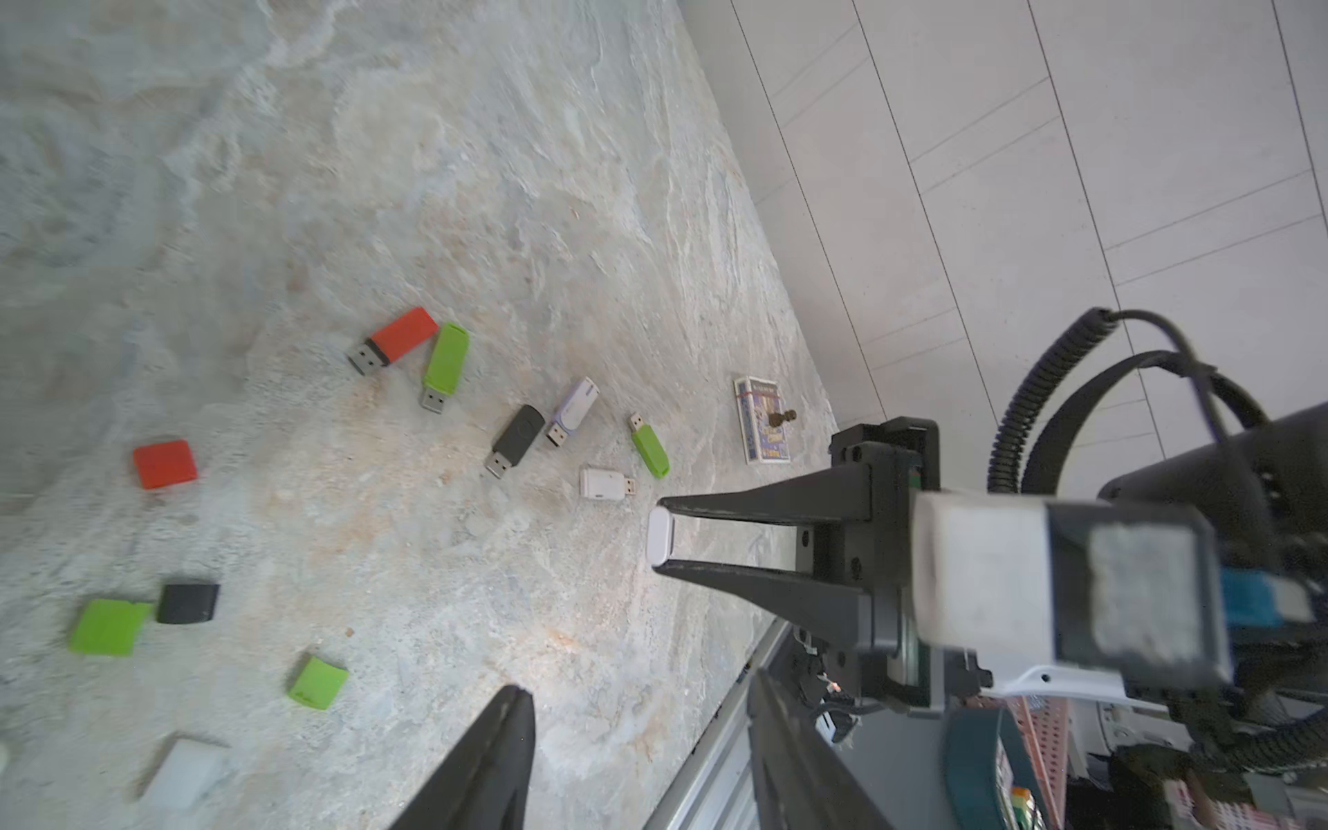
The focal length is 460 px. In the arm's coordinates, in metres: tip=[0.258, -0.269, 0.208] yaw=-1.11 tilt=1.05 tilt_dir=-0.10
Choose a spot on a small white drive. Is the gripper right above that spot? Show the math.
Small white drive: at (600, 482)
Spot straight below the gripper: (383, 654)
Gap right in the image ≈ 0.125 m
Gap up in the image ≈ 0.101 m
Image right, in the arm's axes = (cos(yaw), sin(yaw)) = (cos(-1.11), sin(-1.11)) = (0.445, -0.896)
Image up, in the arm's axes = (-sin(yaw), cos(yaw)) = (0.896, 0.445)
Move = gap right × image right + gap up × image up = 0.125 × (0.445, -0.896) + 0.101 × (0.896, 0.445) = (0.146, -0.067) m
New position = tip + move = (0.258, -0.269) + (0.146, -0.067) = (0.404, -0.336) m
Length of the move = √(0.146² + (-0.067)²) = 0.161 m
Lined up (within 0.02 m)? 0.161 ≥ 0.02, so no
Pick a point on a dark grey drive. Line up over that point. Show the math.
Dark grey drive: at (516, 439)
Spot straight below the gripper: (383, 654)
Gap right in the image ≈ 0.056 m
Gap up in the image ≈ 0.116 m
Image right, in the arm's axes = (cos(yaw), sin(yaw)) = (cos(-1.11), sin(-1.11)) = (0.445, -0.896)
Image up, in the arm's axes = (-sin(yaw), cos(yaw)) = (0.896, 0.445)
Move = gap right × image right + gap up × image up = 0.056 × (0.445, -0.896) + 0.116 × (0.896, 0.445) = (0.129, 0.001) m
New position = tip + move = (0.258, -0.269) + (0.129, 0.001) = (0.387, -0.268) m
Length of the move = √(0.129² + 0.001²) = 0.129 m
Lined up already (within 0.02 m)? 0.129 ≥ 0.02, so no
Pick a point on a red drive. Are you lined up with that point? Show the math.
Red drive: at (394, 339)
Spot straight below the gripper: (383, 654)
Gap right in the image ≈ -0.024 m, after correcting for the viewing angle (in raw pixels, the point is right of the landing spot)
Gap up in the image ≈ 0.152 m
Image right, in the arm's axes = (cos(yaw), sin(yaw)) = (cos(-1.11), sin(-1.11)) = (0.445, -0.896)
Image up, in the arm's axes = (-sin(yaw), cos(yaw)) = (0.896, 0.445)
Move = gap right × image right + gap up × image up = -0.024 × (0.445, -0.896) + 0.152 × (0.896, 0.445) = (0.126, 0.089) m
New position = tip + move = (0.258, -0.269) + (0.126, 0.089) = (0.384, -0.180) m
Length of the move = √(0.126² + 0.089²) = 0.154 m
Lined up (within 0.02 m)? 0.154 ≥ 0.02, so no
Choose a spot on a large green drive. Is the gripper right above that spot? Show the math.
Large green drive: at (446, 362)
Spot straight below the gripper: (383, 654)
Gap right in the image ≈ 0.006 m
Gap up in the image ≈ 0.149 m
Image right, in the arm's axes = (cos(yaw), sin(yaw)) = (cos(-1.11), sin(-1.11)) = (0.445, -0.896)
Image up, in the arm's axes = (-sin(yaw), cos(yaw)) = (0.896, 0.445)
Move = gap right × image right + gap up × image up = 0.006 × (0.445, -0.896) + 0.149 × (0.896, 0.445) = (0.136, 0.061) m
New position = tip + move = (0.258, -0.269) + (0.136, 0.061) = (0.394, -0.208) m
Length of the move = √(0.136² + 0.061²) = 0.149 m
Lined up (within 0.02 m)? 0.149 ≥ 0.02, so no
